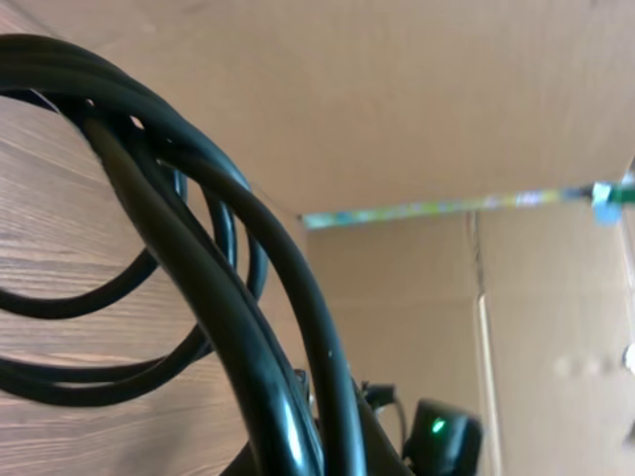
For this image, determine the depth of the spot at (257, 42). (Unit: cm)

Roughly 55.2 cm.

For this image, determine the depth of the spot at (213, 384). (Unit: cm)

Roughly 74.3 cm.

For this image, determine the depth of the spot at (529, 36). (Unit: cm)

Roughly 52.6 cm.

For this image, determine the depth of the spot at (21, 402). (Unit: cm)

Roughly 44.8 cm.

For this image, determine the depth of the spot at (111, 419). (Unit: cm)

Roughly 54.4 cm.

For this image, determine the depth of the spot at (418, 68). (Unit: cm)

Roughly 58.7 cm.

